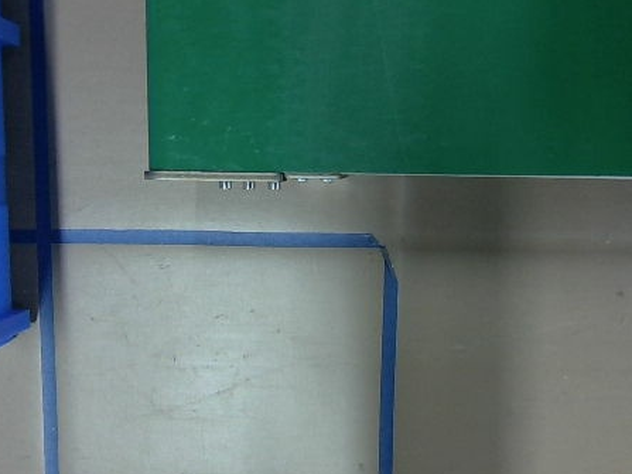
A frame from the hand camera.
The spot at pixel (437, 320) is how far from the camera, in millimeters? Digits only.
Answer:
453
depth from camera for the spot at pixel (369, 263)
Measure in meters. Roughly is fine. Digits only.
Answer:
0.45
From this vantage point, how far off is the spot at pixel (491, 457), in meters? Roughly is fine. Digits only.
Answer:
0.46
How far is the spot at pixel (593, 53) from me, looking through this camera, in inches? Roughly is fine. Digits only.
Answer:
14
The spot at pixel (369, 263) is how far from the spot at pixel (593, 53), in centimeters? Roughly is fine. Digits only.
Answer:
19
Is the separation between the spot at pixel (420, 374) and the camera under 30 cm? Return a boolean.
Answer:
false
